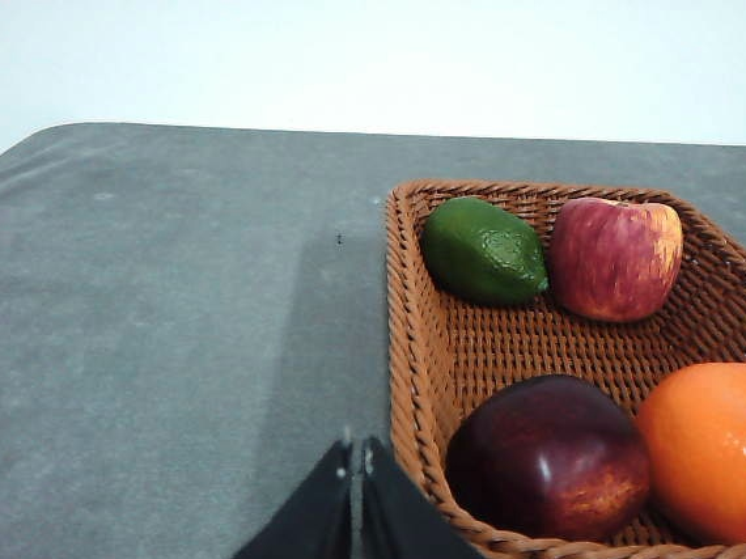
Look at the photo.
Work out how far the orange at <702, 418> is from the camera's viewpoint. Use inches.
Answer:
~8.3 in
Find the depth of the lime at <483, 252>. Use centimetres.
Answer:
~34.4 cm
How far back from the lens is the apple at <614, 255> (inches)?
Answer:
~12.7 in
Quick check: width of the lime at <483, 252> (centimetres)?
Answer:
~8.0 cm
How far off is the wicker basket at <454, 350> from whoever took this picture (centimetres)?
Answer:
~33.4 cm
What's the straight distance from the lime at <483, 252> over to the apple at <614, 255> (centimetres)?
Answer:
~6.9 cm
